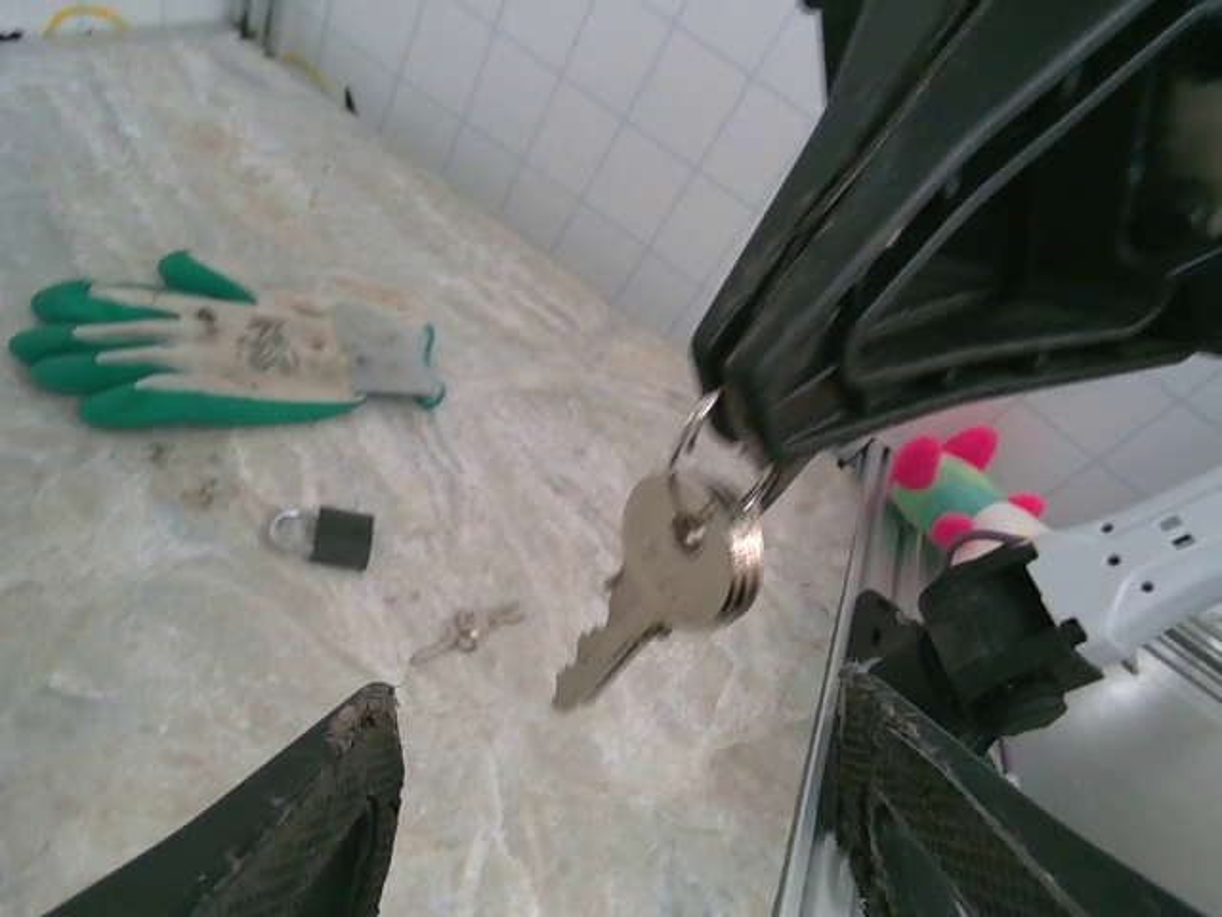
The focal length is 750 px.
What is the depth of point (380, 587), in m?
0.388
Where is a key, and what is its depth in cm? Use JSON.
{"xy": [659, 583], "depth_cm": 8.9}
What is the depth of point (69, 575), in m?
0.323
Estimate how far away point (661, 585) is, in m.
0.089
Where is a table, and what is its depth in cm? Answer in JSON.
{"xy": [174, 669], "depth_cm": 31.8}
